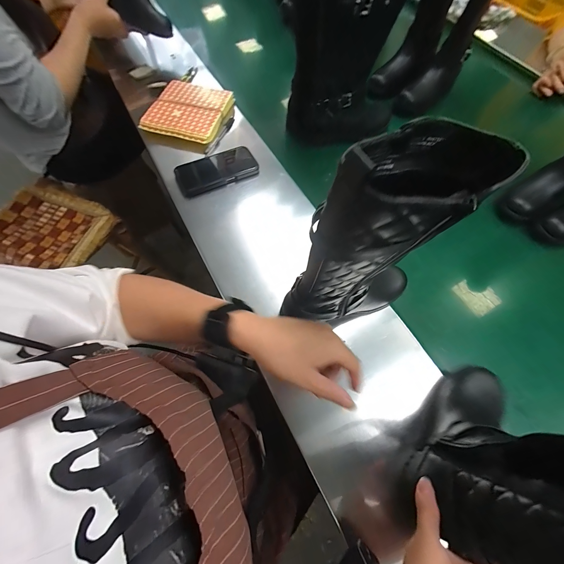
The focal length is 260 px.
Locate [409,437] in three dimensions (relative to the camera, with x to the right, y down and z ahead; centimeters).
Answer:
(18.6, 22.5, 37.4)

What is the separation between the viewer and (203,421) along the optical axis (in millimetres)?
236

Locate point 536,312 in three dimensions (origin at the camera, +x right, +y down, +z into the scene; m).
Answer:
(0.693, 0.082, 0.703)

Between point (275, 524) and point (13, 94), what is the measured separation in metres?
0.883

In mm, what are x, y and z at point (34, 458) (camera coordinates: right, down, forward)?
(-143, 102, 148)

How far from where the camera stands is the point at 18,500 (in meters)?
0.131

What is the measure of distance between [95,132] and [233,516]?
1000 mm

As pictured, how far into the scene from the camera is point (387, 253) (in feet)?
0.665

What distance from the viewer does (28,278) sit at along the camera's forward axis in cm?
21.9

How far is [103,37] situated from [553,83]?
47.05 inches

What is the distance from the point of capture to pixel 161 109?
0.585 meters

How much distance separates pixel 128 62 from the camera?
74.1 cm

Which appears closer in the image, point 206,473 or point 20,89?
point 206,473

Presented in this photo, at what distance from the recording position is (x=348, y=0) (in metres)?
0.413

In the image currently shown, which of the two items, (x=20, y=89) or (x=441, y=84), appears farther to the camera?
(x=441, y=84)

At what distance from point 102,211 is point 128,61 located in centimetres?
43.2

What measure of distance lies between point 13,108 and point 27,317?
24.56 inches

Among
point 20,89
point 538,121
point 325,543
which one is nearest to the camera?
point 325,543

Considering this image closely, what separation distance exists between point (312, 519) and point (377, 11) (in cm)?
88.0

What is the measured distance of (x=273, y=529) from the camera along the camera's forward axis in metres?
0.360

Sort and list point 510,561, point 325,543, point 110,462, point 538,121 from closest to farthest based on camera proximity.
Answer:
point 110,462, point 510,561, point 325,543, point 538,121

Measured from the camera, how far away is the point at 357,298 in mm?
354
